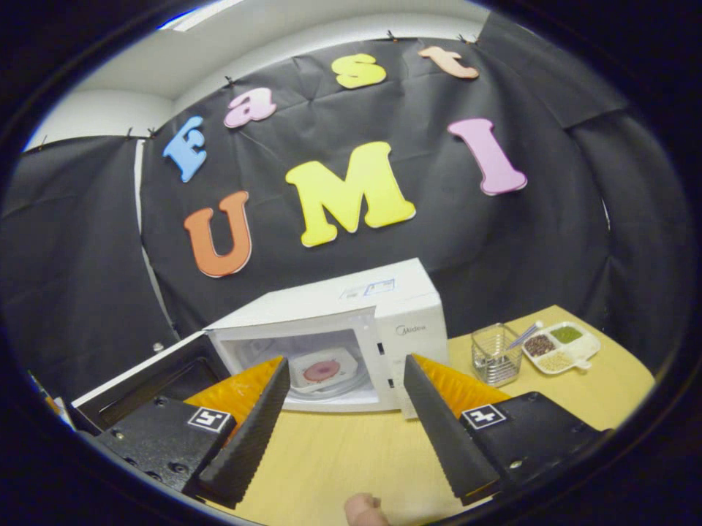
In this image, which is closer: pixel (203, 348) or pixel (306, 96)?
pixel (203, 348)
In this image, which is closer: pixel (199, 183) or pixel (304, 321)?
pixel (304, 321)
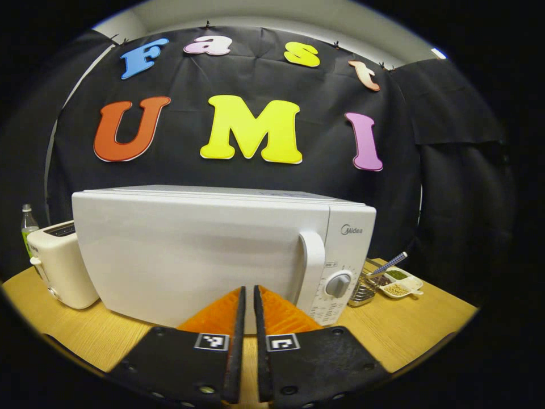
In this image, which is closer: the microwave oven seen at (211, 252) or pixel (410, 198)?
microwave oven seen at (211, 252)
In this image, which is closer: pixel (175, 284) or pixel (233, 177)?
pixel (175, 284)
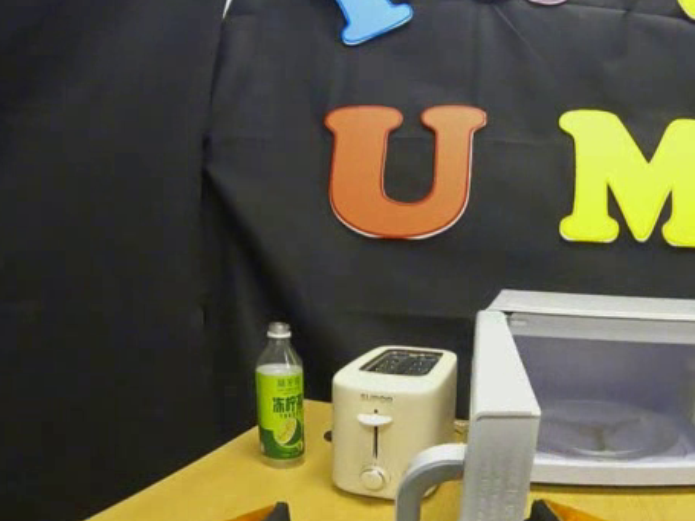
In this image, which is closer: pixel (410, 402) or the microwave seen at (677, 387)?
pixel (410, 402)
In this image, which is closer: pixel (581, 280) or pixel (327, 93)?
pixel (581, 280)
